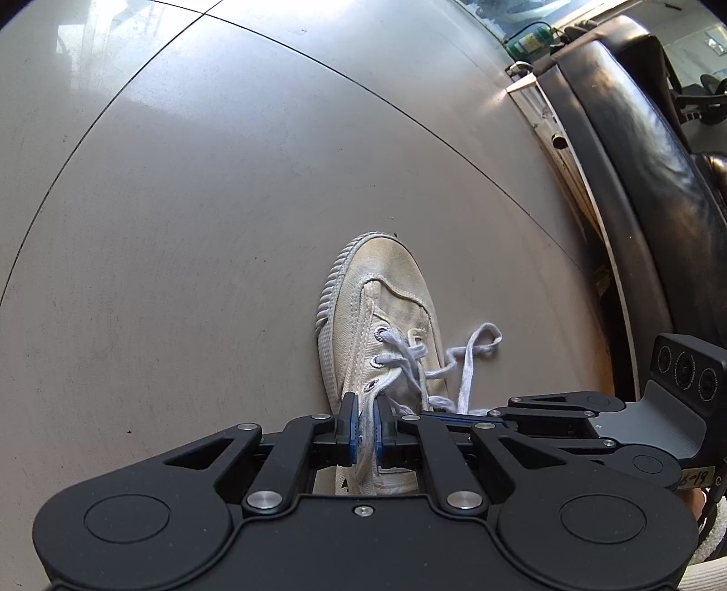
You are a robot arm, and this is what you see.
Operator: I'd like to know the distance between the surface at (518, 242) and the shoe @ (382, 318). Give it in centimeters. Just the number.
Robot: 34.8
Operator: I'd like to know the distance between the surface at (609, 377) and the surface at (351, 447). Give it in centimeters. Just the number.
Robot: 80.3
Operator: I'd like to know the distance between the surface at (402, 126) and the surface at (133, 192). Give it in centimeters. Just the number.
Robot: 31.0
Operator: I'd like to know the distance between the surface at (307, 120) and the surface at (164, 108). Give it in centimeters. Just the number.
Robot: 12.9
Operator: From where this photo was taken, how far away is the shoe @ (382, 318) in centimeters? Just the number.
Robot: 21.2
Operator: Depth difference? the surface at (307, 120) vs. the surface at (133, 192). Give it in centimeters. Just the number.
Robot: 10.6
